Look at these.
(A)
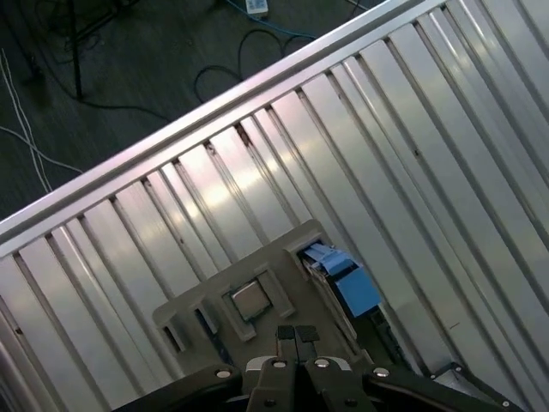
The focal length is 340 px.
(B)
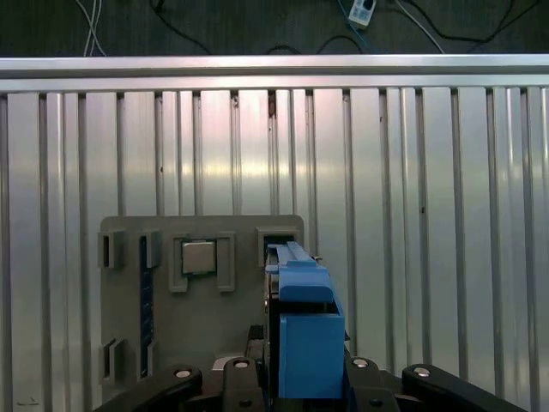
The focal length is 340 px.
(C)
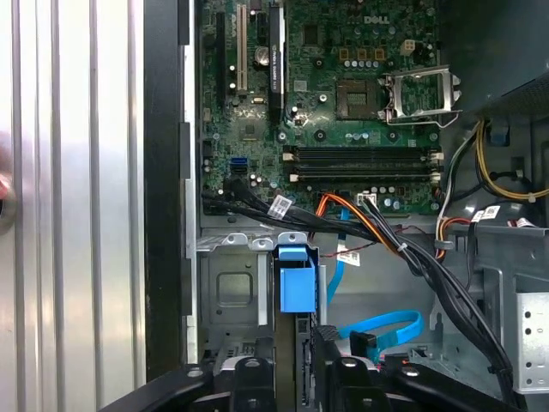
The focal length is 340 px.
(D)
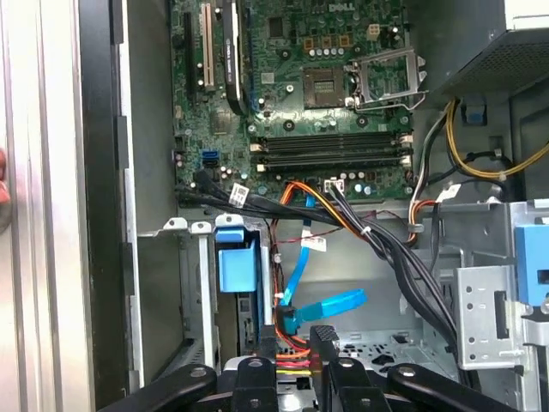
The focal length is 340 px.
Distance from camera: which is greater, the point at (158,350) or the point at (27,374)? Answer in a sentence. I'd go with the point at (27,374).
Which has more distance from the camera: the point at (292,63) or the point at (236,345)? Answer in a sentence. That's the point at (292,63).
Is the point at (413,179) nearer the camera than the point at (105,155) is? no
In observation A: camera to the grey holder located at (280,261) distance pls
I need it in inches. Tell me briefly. Somewhere near 14.5 inches.
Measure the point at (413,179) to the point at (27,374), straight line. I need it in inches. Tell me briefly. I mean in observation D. Around 18.5 inches.
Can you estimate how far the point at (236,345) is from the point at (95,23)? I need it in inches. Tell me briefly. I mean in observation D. Best guess: 8.4 inches.
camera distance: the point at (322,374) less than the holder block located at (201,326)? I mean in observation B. yes
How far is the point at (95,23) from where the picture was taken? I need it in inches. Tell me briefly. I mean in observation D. 7.8 inches from the camera.
